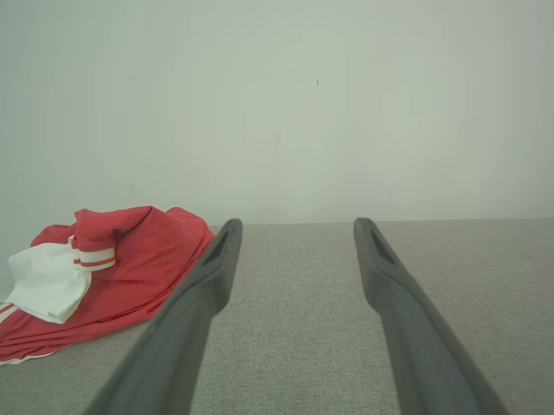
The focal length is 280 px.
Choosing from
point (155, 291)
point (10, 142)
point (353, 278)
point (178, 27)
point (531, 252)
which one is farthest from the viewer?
point (10, 142)

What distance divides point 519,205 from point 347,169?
464 millimetres

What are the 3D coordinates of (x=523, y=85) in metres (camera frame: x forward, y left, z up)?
(0.571, -0.539, 0.270)

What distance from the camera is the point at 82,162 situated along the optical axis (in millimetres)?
621

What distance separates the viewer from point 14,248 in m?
0.683

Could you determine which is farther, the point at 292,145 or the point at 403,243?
the point at 292,145

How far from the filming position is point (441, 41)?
0.548m

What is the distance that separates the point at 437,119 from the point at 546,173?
0.332 metres

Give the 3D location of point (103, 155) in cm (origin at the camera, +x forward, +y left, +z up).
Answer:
(61.8, 37.1, 11.0)

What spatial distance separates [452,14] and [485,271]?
0.510 m

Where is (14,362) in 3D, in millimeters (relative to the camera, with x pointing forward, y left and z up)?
(256, 246, -145)

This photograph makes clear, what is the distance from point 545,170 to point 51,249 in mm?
961

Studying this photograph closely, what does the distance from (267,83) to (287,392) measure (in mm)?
537

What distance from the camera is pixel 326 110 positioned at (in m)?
0.592

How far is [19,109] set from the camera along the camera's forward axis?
0.586m

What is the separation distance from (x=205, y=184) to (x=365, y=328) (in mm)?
481

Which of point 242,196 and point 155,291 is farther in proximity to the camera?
point 242,196

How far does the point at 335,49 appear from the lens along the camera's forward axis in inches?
21.88

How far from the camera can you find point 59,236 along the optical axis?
0.989ft

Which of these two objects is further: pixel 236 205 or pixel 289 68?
pixel 236 205

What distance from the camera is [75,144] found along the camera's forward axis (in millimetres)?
609

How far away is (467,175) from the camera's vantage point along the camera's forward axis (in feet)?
2.093

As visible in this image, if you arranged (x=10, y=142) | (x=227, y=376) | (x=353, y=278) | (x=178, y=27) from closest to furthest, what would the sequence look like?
(x=227, y=376)
(x=353, y=278)
(x=178, y=27)
(x=10, y=142)
